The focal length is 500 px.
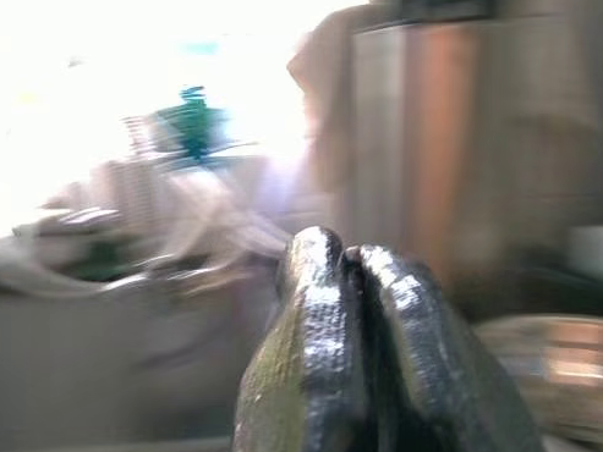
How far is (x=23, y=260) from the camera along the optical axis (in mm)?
546

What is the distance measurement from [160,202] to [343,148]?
0.753ft

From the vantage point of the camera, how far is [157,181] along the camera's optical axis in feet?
1.738

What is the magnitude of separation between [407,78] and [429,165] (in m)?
0.066

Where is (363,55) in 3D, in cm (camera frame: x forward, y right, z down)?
(37.8, 4.8, -12.9)

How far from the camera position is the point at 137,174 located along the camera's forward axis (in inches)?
20.90

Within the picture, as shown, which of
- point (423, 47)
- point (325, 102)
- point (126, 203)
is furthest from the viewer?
point (126, 203)

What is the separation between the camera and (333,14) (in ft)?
1.492

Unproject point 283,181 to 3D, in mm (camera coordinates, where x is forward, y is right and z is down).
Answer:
(594, -22, -53)

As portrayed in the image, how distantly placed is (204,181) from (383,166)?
20.9 centimetres

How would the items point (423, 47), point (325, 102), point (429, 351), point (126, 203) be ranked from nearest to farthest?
point (429, 351) → point (423, 47) → point (325, 102) → point (126, 203)

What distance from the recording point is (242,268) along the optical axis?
1.786ft

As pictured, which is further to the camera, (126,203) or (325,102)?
(126,203)

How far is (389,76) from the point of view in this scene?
36.7cm

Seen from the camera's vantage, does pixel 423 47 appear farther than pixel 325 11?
No

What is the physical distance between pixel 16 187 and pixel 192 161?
21.9cm

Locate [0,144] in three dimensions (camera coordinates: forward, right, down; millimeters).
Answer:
(539, -338, -91)

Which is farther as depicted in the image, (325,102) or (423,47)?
(325,102)

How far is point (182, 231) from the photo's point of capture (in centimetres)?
58.0

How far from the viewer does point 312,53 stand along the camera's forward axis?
0.462 metres

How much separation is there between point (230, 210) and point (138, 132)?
12.8cm

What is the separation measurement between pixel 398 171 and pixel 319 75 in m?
0.138

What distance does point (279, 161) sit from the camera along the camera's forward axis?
592mm
